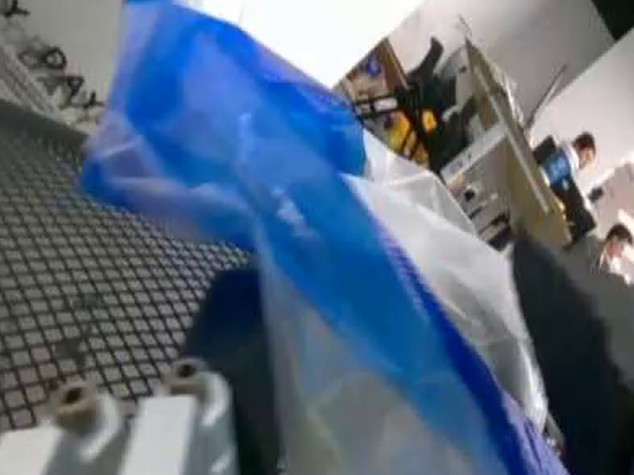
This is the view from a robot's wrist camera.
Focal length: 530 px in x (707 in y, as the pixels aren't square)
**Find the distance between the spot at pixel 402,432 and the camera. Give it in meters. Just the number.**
0.115

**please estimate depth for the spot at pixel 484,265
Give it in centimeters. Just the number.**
15.4

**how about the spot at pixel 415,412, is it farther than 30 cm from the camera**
no

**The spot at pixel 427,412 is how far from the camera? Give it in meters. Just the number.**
0.113

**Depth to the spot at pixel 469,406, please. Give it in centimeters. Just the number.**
11.1

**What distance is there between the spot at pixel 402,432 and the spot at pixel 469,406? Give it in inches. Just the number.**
0.6

